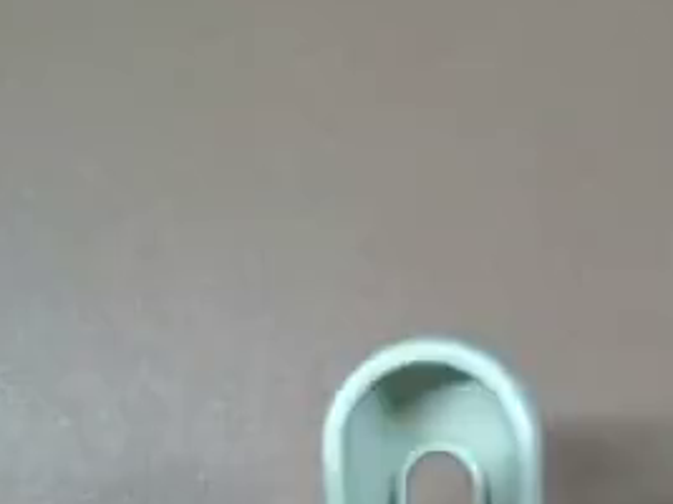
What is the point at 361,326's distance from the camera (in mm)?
231

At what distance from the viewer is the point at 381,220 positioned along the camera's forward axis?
23.7 cm

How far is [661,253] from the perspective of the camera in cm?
22.6

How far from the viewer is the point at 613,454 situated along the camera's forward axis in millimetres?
215

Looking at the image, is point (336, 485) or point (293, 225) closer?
point (336, 485)

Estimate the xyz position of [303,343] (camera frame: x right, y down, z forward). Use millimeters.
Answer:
(-7, 22, 232)

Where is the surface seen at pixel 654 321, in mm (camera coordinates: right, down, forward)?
(74, 16, 222)

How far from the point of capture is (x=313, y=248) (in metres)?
0.237

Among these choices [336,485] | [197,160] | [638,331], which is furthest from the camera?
[197,160]

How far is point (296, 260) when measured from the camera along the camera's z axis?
0.237 meters

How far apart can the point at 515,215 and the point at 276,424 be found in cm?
7.5

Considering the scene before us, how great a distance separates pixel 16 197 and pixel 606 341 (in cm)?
14.3

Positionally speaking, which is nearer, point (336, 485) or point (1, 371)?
point (336, 485)

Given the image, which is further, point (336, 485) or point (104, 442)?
point (104, 442)

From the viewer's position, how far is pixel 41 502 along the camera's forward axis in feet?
0.756

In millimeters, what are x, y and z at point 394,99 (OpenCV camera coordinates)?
(15, -36, 244)

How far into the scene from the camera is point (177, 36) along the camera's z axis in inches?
10.03

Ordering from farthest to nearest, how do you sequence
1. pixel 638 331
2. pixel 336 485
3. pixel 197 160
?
pixel 197 160
pixel 638 331
pixel 336 485

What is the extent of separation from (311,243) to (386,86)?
42 millimetres

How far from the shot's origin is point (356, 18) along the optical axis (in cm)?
25.0

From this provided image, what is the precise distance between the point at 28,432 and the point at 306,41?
113 mm

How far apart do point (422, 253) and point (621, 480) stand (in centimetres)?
7.1

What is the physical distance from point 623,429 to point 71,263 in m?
0.135
